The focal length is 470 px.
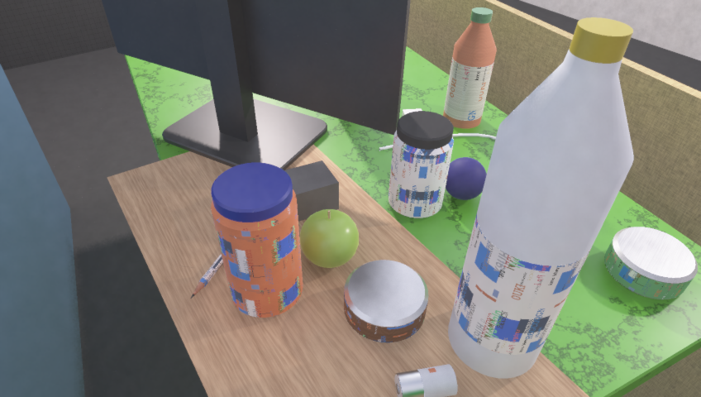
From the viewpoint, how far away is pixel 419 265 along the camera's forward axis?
1.789 ft

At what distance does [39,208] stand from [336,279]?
1199 mm

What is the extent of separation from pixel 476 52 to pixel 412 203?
271 mm

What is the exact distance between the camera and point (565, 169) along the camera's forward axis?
11.46 inches

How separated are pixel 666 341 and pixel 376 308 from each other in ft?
0.97

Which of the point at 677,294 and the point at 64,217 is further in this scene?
the point at 64,217

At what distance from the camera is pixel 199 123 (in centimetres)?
75.6

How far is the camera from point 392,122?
1.971 ft

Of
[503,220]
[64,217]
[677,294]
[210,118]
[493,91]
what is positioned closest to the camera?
[503,220]

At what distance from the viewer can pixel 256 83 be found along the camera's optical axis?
678 millimetres

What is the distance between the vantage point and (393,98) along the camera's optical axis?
1.899ft

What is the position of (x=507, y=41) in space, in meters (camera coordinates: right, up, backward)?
(0.312, 0.312, -0.942)

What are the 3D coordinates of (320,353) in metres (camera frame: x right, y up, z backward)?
(-0.029, -0.149, -0.457)

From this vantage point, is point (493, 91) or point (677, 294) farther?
point (493, 91)

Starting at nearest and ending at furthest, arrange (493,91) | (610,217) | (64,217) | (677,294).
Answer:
(677,294), (610,217), (493,91), (64,217)

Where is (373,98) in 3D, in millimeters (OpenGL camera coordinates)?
(29, 125, -594)

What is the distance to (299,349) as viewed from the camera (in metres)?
0.46

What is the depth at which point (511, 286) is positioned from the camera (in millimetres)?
363

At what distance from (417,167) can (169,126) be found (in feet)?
1.39

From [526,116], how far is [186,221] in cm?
44.0

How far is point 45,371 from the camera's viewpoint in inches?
39.14

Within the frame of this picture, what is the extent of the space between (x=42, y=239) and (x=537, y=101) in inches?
54.31
